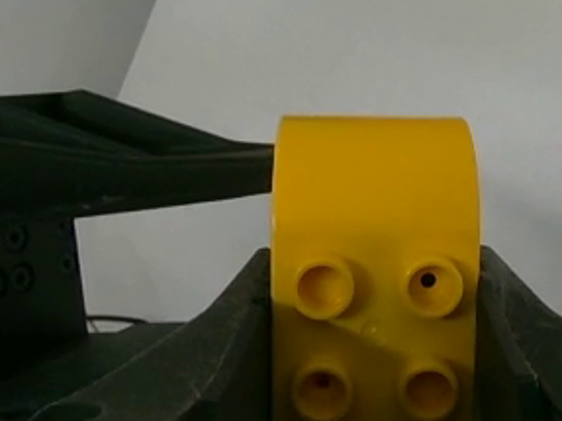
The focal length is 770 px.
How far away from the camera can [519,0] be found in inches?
16.63

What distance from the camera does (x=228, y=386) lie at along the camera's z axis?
0.086 metres

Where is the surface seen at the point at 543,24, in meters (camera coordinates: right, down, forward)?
(0.146, -0.103, 0.408)

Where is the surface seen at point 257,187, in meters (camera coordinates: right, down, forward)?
(-0.004, -0.005, 0.158)

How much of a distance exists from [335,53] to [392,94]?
7.1 centimetres

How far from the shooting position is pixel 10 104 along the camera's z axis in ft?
0.611

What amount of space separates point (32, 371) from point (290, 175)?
8.4cm

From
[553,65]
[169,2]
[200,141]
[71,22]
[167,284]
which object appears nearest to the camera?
[200,141]

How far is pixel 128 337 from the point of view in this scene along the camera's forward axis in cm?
18.8

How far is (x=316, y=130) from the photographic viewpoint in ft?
0.416

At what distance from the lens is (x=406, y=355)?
11.7cm

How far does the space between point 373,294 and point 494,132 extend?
32.9 centimetres

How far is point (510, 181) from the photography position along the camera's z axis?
1.344ft

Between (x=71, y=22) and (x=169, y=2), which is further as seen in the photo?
(x=71, y=22)

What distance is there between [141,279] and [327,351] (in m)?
0.591

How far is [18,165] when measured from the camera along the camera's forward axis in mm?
148

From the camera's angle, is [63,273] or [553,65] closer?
[63,273]

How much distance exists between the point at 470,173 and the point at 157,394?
0.061 m

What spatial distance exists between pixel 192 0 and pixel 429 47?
1.019 feet

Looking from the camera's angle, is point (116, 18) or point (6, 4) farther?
point (116, 18)

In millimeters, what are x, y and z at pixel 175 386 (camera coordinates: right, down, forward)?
(-11, 18, 85)

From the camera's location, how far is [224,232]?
61.1 centimetres

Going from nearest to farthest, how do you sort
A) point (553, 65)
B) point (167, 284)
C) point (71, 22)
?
point (553, 65) < point (167, 284) < point (71, 22)
